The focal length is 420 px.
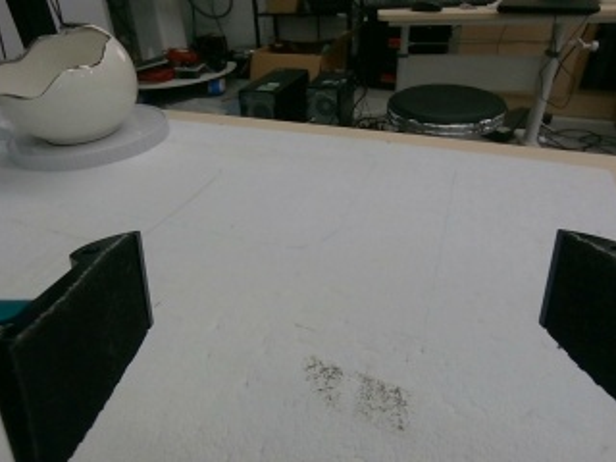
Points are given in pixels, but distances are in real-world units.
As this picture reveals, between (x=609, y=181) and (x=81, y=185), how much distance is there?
0.457 meters

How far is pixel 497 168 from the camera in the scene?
14.78 inches

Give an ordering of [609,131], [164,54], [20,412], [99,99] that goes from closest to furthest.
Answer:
[20,412], [99,99], [609,131], [164,54]

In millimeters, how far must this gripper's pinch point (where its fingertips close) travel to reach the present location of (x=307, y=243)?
178

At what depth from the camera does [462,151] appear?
0.418 m

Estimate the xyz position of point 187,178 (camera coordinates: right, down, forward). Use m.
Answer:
(-0.110, -0.048, 0.381)

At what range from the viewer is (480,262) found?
0.874 ft

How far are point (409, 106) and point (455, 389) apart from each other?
1.062 meters

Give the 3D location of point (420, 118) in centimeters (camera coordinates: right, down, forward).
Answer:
(29.2, -29.2, 108.9)

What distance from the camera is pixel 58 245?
29.7 centimetres

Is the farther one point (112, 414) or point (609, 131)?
point (609, 131)

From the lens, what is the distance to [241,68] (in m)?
3.147

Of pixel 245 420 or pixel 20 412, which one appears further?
pixel 245 420

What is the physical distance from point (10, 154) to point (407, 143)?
41.6 cm

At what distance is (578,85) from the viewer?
2251mm

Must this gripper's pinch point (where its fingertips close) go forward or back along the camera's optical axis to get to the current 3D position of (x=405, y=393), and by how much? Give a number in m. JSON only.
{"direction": "forward", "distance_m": 0.078}

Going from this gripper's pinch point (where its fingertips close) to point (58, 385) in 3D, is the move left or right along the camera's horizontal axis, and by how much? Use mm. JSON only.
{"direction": "left", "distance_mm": 45}

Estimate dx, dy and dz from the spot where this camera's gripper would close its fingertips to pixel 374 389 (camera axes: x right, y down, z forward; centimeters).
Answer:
(2.4, 6.7, 8.0)

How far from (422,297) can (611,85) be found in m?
2.585

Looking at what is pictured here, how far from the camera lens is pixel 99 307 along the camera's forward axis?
0.245ft

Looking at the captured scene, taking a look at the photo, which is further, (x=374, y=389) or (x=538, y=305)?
(x=538, y=305)

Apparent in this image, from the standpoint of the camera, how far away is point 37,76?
0.447 metres

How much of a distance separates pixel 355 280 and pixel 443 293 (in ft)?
0.170

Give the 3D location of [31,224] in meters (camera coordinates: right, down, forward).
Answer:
(-0.218, -0.005, 0.324)

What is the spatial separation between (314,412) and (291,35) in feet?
11.019

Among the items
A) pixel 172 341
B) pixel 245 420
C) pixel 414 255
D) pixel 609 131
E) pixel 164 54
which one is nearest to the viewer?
pixel 245 420

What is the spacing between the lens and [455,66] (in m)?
1.745
